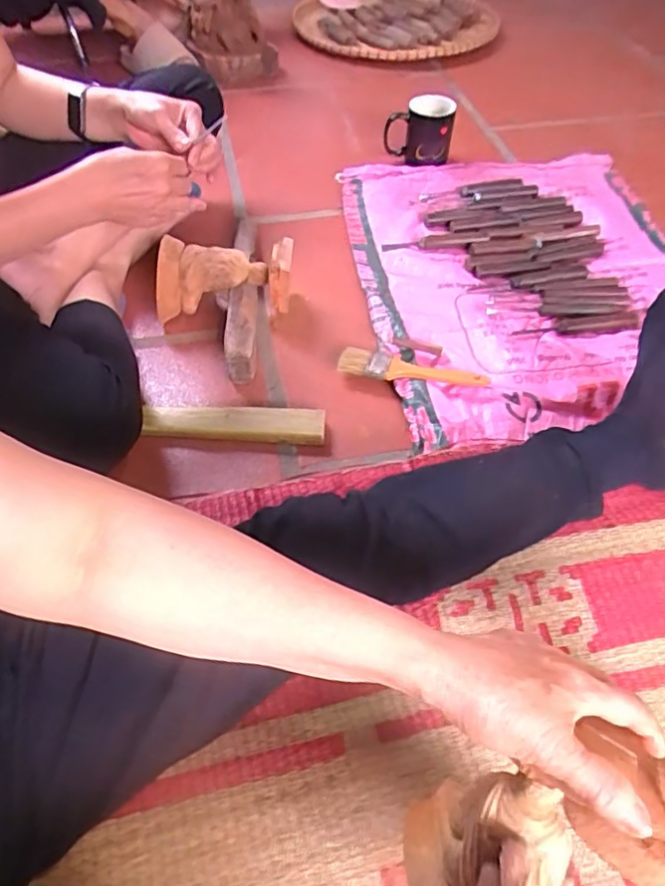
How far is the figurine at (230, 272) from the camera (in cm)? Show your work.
Edges: (155, 280), (290, 283)
Real span ~ 17.8 cm
Span in pixels = sqrt((290 - 155)**2 + (283 - 280)**2) = 135 px
Focal length ~ 580 px
Depth = focal length * real span / span in pixels = 580 * 17.8 / 135 = 76.5 cm
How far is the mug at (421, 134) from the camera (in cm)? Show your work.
Edges: (383, 130), (453, 129)
Real span ~ 11.9 cm
Span in pixels = sqrt((453 - 383)**2 + (130 - 129)**2) = 70 px
Depth = focal length * real span / span in pixels = 580 * 11.9 / 70 = 98.6 cm
